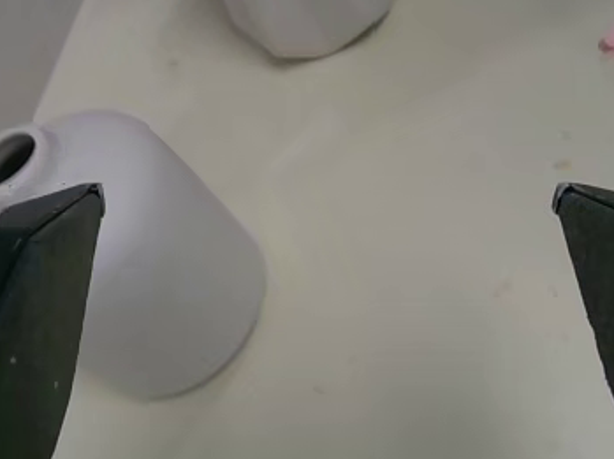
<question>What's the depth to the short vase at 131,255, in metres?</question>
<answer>0.199 metres</answer>
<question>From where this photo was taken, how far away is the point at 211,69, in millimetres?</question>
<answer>335 millimetres</answer>
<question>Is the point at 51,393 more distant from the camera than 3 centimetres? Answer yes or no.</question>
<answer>Yes</answer>
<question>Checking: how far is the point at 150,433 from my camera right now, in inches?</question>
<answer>9.7 inches</answer>
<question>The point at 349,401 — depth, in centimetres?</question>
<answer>22.3 centimetres</answer>
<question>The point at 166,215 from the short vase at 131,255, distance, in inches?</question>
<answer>0.7 inches</answer>
